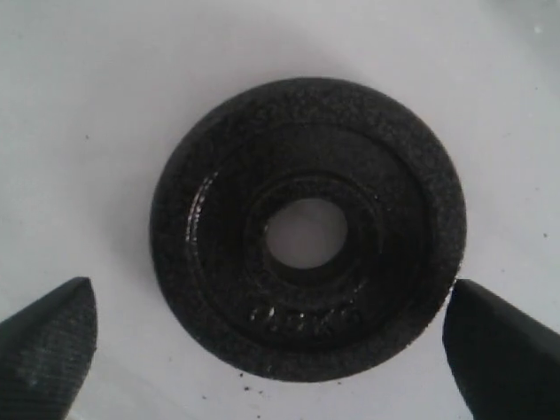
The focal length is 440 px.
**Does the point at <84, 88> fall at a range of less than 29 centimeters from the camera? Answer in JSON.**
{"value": true}

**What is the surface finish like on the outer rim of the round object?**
The rim has a rough, speckled dark finish.

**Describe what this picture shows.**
A round black weight plate with a hole in its center lies on a pale surface, with two dark gripper fingers at the lower edges of the view.

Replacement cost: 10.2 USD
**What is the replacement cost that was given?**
The replacement cost is 10.2 USD.

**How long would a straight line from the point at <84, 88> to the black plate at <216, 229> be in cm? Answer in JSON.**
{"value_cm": 5.4}

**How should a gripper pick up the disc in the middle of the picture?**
Grip its outer rim firmly

